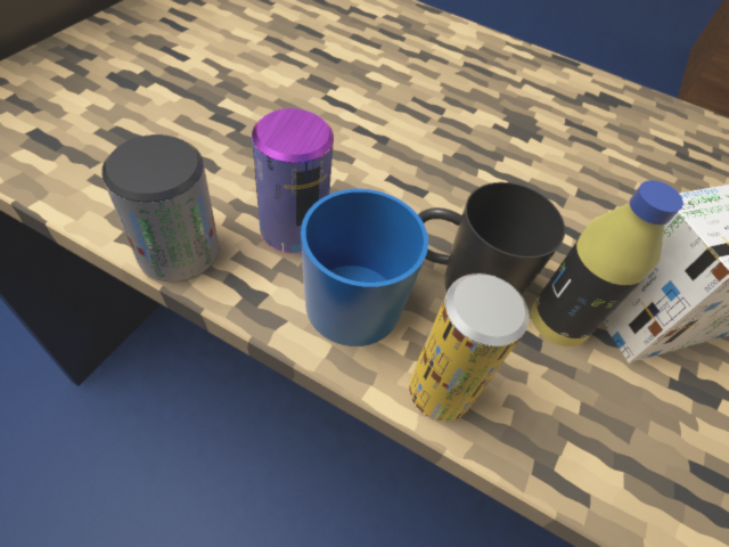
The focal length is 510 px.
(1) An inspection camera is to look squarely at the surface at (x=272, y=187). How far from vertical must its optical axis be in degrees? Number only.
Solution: 90
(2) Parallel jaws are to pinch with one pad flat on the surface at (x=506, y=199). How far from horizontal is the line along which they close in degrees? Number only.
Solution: 2
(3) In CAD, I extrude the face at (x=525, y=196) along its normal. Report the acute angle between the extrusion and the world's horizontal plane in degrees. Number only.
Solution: 2
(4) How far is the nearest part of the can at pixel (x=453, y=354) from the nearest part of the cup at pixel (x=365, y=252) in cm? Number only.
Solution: 3.4
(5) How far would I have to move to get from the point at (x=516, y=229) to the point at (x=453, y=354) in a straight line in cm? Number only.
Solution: 19.3
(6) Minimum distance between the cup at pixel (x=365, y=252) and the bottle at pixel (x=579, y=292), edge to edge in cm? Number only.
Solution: 11.9
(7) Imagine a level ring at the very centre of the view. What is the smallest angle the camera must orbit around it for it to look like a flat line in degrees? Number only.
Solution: 53
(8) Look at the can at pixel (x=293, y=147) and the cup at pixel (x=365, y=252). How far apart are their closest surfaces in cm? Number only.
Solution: 2.2
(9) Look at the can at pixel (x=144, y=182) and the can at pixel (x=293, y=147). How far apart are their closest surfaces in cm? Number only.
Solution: 4.0
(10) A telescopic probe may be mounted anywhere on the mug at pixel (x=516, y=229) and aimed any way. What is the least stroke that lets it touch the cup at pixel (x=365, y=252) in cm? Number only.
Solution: 1.8
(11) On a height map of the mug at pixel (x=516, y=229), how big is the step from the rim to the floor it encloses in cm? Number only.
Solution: 9.5
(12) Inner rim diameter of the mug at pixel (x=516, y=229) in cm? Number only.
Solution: 8.0
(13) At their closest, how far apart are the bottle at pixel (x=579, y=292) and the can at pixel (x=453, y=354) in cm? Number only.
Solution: 9.0
